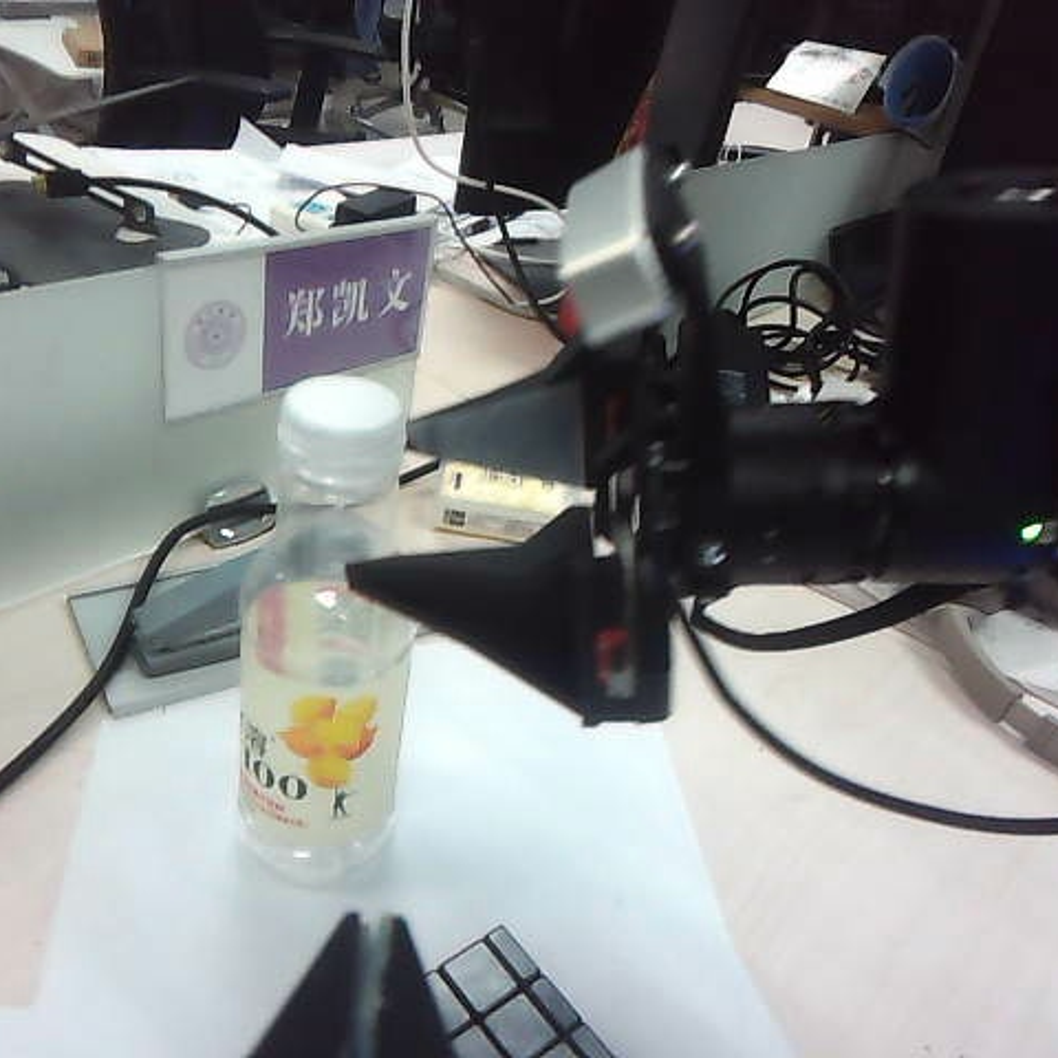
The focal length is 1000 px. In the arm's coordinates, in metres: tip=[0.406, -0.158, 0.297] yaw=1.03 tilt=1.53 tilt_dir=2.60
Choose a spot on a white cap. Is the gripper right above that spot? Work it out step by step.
White cap: pixel (342, 426)
Where the gripper would land: below the picture
Gap right in the picture ≈ -0.030 m
Gap up in the picture ≈ 0.217 m
Picture right, in the arm's axes = (cos(yaw), sin(yaw)) = (cos(1.03), sin(1.03)) = (0.515, 0.857)
Picture up, in the arm's axes = (-sin(yaw), cos(yaw)) = (-0.857, 0.515)
Move = gap right × picture right + gap up × picture up = -0.030 × (0.515, 0.857) + 0.217 × (-0.857, 0.515) = (-0.201, 0.086) m
Target = tip + move = (0.406, -0.158) + (-0.201, 0.086) = (0.205, -0.072) m
Distance to move = √((-0.201)² + 0.086²) = 0.219 m
Lined up (within 0.02 m)? 0.219 ≥ 0.02, so no
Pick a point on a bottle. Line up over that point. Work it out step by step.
Bottle: pixel (325, 642)
Where the gripper would land: below the picture
Gap right in the picture ≈ -0.034 m
Gap up in the picture ≈ 0.207 m
Picture right, in the arm's axes = (cos(yaw), sin(yaw)) = (cos(1.03), sin(1.03)) = (0.515, 0.857)
Picture up, in the arm's axes = (-sin(yaw), cos(yaw)) = (-0.857, 0.515)
Move = gap right × picture right + gap up × picture up = -0.034 × (0.515, 0.857) + 0.207 × (-0.857, 0.515) = (-0.195, 0.077) m
Target = tip + move = (0.406, -0.158) + (-0.195, 0.077) = (0.211, -0.081) m
Distance to move = √((-0.195)² + 0.077²) = 0.210 m
Lined up before the move (within 0.02 m)? 0.210 ≥ 0.02, so no
